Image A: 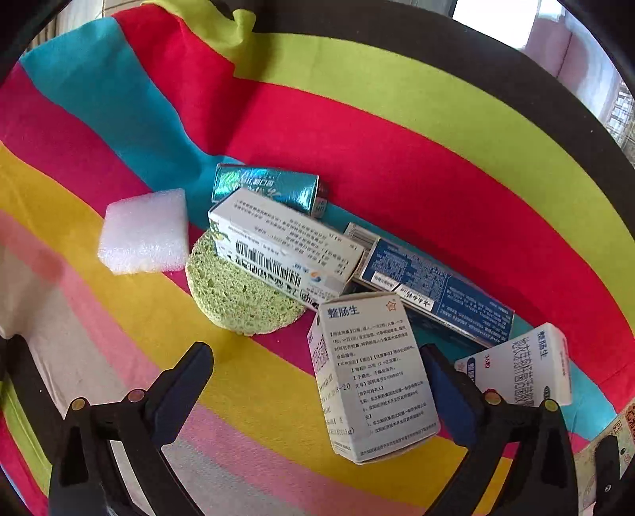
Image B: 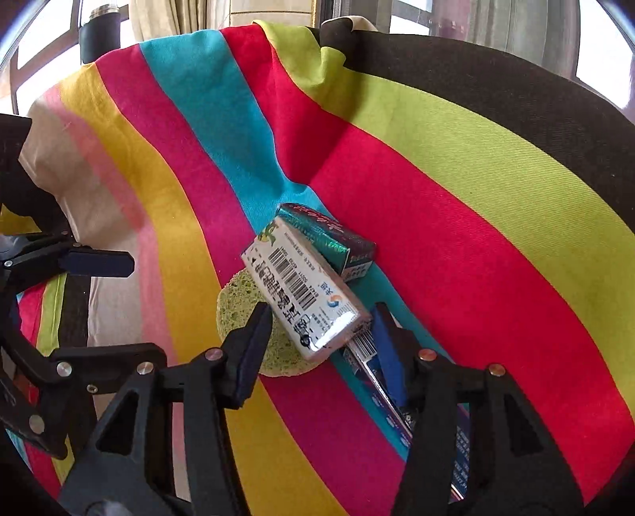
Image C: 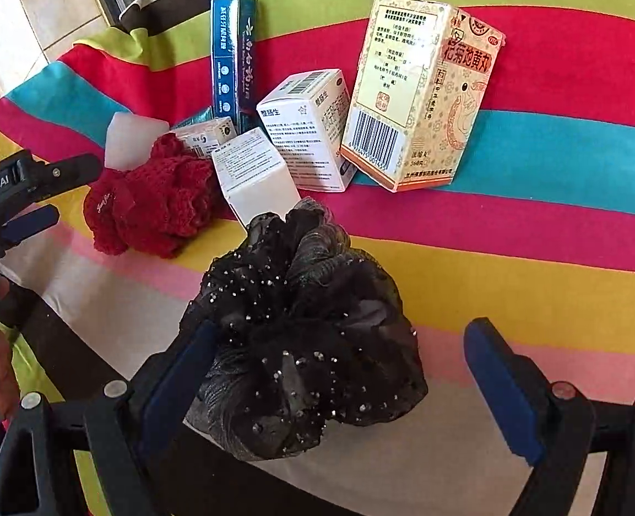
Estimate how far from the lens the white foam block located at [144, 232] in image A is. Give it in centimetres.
15.1
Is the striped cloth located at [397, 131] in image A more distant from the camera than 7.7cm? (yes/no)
yes
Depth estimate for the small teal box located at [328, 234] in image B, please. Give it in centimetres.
13.0
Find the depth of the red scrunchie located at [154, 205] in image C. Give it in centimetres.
20.1
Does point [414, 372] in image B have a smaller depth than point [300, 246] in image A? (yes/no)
yes
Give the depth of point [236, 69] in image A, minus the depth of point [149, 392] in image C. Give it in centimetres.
6.6
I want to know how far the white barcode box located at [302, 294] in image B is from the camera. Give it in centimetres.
10.5
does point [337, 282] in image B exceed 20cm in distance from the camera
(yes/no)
no
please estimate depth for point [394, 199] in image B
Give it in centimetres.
13.6
